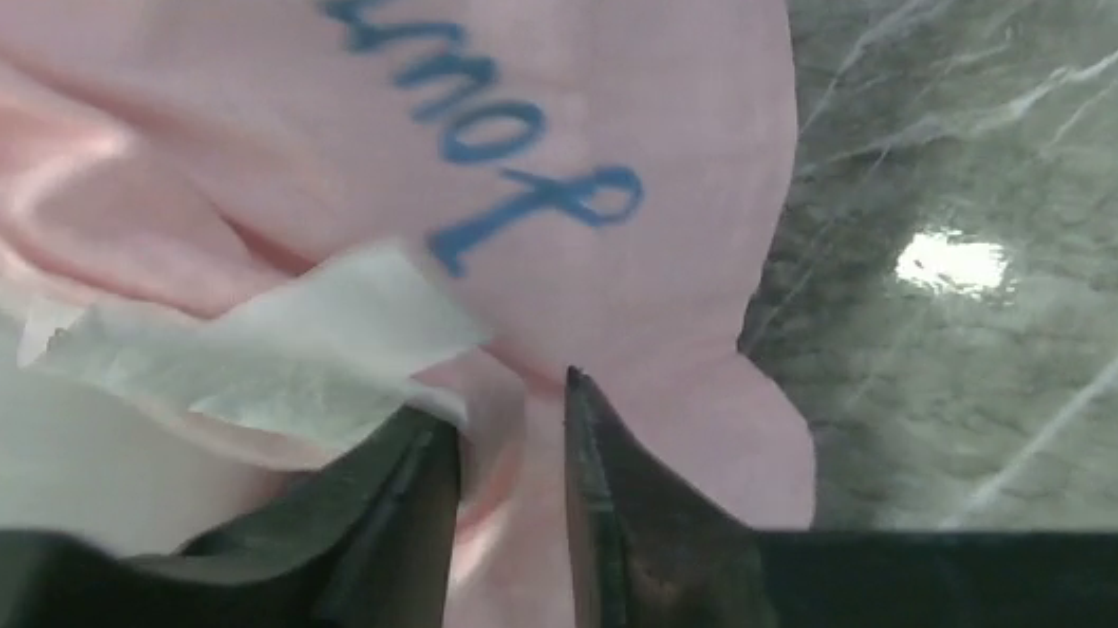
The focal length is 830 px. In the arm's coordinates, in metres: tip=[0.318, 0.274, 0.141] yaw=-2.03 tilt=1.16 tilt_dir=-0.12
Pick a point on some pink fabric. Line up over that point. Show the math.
Pink fabric: at (113, 94)
Spot straight below the gripper: (511, 392)
Gap right in the image ≈ -0.020 m
Gap up in the image ≈ 0.039 m
Image right, in the arm's axes = (cos(yaw), sin(yaw)) = (cos(-2.03), sin(-2.03)) = (-0.443, -0.896)
Image up, in the arm's axes = (-sin(yaw), cos(yaw)) = (0.896, -0.443)
Move = gap right × image right + gap up × image up = -0.020 × (-0.443, -0.896) + 0.039 × (0.896, -0.443) = (0.044, 0.001) m
Goal = tip + move = (0.318, 0.274) + (0.044, 0.001) = (0.362, 0.275) m
Length of the move = √(0.044² + 0.001²) = 0.044 m
Lined up before moving (within 0.02 m)? 0.044 ≥ 0.02, so no
